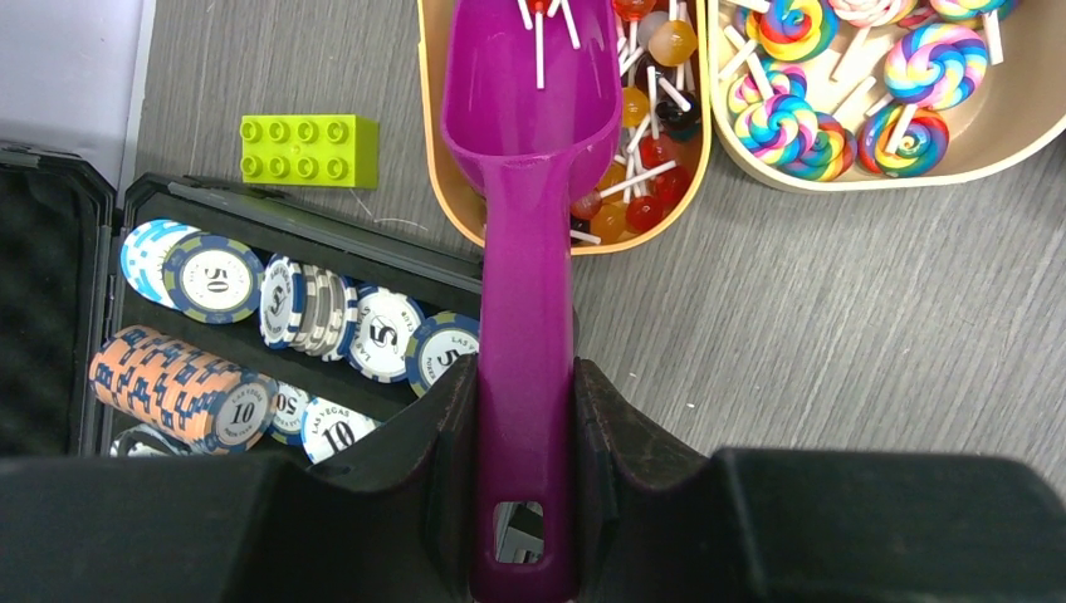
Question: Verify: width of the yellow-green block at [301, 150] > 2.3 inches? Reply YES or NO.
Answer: NO.

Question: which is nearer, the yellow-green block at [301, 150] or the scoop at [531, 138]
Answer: The scoop.

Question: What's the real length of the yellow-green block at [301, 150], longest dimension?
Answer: 2.6 inches.

